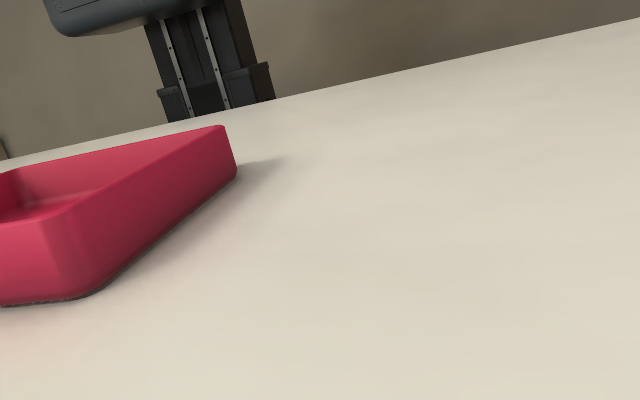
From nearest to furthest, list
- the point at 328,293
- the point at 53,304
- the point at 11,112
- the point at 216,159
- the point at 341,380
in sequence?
the point at 341,380 → the point at 328,293 → the point at 53,304 → the point at 216,159 → the point at 11,112

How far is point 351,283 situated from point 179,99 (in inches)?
38.09

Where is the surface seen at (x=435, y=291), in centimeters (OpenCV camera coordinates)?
(2.2, 1.8, 9.4)

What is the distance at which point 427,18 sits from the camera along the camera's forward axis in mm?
1764

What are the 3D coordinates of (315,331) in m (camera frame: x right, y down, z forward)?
(-0.001, 0.024, 0.091)

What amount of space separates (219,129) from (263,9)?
1.829 meters

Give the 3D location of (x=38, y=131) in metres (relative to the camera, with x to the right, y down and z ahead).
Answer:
(-1.347, -0.328, 2.352)

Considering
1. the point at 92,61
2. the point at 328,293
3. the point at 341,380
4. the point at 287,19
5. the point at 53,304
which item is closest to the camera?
the point at 341,380

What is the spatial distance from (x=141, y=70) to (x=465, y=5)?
1.338m

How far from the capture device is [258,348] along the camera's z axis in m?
0.090

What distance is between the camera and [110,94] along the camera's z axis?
2186mm

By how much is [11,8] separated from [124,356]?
2.583m

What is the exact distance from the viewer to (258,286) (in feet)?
0.376

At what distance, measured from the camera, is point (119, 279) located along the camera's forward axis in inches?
5.54

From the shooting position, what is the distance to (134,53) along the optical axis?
6.847 feet

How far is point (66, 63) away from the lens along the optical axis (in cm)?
218.3

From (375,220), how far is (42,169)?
0.198 m

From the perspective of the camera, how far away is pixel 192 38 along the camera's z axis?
95.0cm

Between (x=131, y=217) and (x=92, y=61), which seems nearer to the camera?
(x=131, y=217)

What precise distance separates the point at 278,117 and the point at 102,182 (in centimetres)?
17.0

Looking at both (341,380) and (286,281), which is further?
(286,281)

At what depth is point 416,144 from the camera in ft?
0.666

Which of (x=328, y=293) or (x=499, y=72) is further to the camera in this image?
(x=499, y=72)
